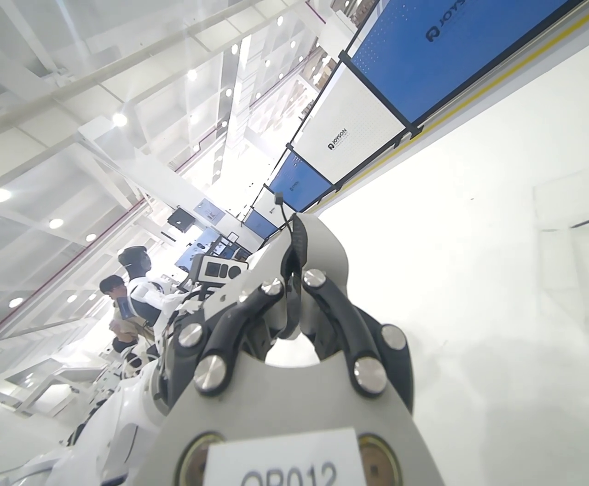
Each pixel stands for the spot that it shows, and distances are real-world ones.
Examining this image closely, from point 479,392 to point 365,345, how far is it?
5.75 inches

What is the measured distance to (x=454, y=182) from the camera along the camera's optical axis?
298mm

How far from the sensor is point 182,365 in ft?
0.214

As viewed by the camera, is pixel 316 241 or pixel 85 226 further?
pixel 85 226

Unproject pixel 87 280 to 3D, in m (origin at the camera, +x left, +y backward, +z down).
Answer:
(5.083, -4.904, 1.184)

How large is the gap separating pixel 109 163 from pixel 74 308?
3.622 meters

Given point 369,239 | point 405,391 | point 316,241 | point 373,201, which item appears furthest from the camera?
point 373,201

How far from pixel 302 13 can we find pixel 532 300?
7571mm

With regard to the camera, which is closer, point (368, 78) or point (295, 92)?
point (368, 78)

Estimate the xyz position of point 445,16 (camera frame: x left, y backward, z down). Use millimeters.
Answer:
(-1035, -1455, -1519)

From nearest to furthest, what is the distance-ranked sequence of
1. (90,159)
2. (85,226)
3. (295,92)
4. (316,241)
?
(316,241) → (90,159) → (85,226) → (295,92)

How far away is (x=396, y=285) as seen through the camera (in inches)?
10.49

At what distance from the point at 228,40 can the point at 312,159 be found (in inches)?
153.92

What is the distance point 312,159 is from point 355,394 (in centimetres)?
307.3

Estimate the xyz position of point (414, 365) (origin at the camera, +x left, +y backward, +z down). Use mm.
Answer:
(-104, -186, 120)

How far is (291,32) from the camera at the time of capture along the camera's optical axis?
5.768m

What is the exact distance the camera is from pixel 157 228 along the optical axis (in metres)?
5.282

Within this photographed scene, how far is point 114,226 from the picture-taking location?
16.078ft

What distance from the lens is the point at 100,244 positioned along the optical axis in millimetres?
4732

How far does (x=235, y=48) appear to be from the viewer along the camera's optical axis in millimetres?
4912

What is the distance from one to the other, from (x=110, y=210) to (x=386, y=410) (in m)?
6.542

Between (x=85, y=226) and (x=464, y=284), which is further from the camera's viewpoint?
(x=85, y=226)

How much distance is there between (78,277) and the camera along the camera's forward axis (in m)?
4.751
